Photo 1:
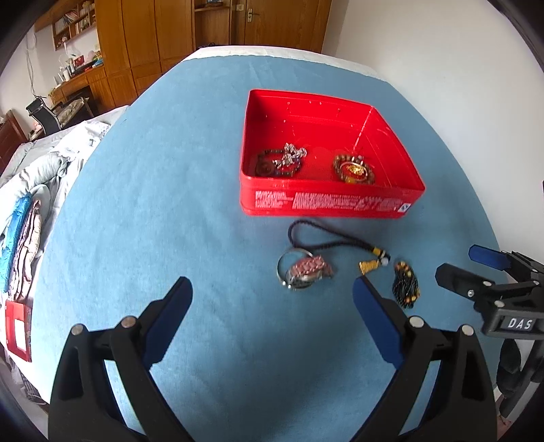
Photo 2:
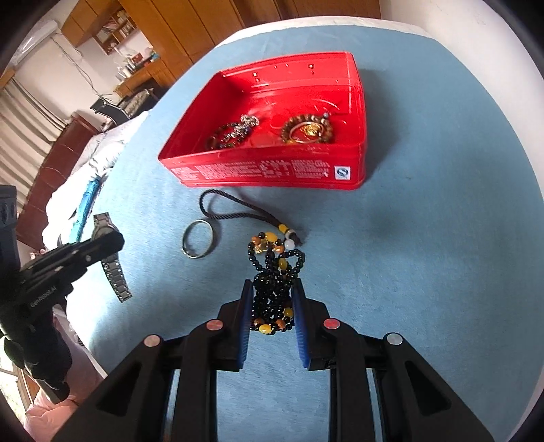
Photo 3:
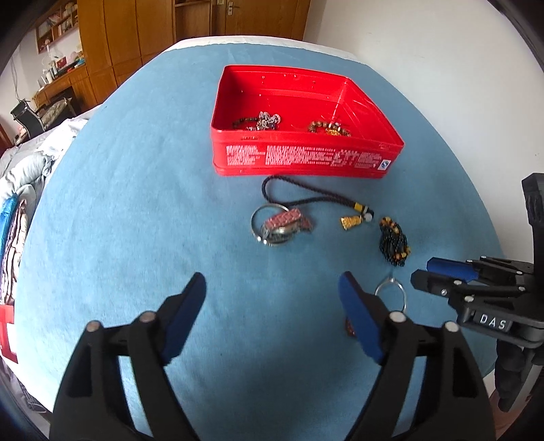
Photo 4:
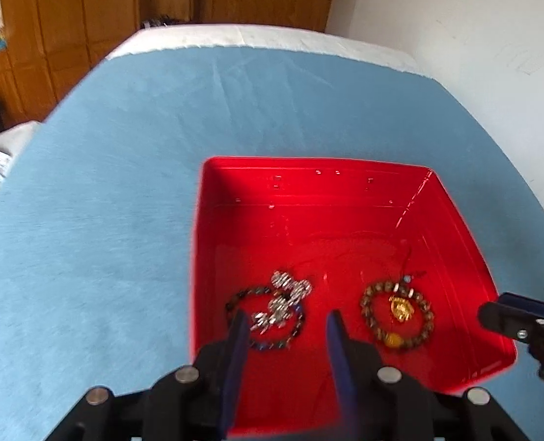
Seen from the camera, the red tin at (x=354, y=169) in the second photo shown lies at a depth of 7 inches.
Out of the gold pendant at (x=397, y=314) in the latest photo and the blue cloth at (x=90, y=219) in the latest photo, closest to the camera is the gold pendant.
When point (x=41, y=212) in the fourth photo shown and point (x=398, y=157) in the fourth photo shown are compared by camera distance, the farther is point (x=398, y=157) in the fourth photo shown.
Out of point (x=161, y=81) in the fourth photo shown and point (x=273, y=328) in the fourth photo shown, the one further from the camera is point (x=161, y=81) in the fourth photo shown.
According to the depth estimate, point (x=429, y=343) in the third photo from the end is 5 inches from the camera.
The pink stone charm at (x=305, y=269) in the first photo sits 8 inches from the camera.
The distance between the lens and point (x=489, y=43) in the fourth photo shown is 23 inches.
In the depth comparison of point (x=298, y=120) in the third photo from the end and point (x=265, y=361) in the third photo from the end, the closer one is point (x=265, y=361) in the third photo from the end.
